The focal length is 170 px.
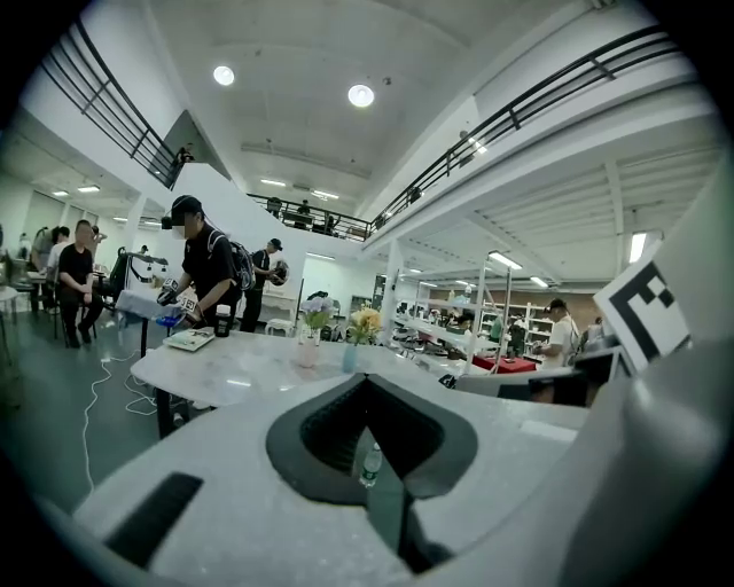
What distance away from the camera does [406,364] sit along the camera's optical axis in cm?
90.9

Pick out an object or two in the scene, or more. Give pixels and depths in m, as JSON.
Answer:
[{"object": "purple flowers", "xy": [317, 312], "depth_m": 0.682}]

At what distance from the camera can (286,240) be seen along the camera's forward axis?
12.401 feet

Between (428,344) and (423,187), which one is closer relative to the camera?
(428,344)

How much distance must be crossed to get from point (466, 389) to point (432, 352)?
2.666m

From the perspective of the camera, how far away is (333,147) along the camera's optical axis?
449.9cm

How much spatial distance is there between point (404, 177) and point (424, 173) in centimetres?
184.6

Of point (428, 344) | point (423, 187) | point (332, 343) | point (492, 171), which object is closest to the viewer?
point (332, 343)

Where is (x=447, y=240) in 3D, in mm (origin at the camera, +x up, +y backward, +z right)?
(1134, -3717, 1838)

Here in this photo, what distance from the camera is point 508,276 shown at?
181.9cm

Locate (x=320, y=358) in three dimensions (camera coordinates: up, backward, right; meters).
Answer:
(-0.340, -0.801, -0.234)

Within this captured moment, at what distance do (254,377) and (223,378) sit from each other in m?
0.102

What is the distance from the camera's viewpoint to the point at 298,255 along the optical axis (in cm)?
394.7

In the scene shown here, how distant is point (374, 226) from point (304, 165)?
3.355 metres

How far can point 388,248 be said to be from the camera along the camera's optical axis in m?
4.519

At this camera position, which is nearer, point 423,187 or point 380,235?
point 423,187

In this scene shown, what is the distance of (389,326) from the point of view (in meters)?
3.465

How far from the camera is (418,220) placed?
9.406 feet
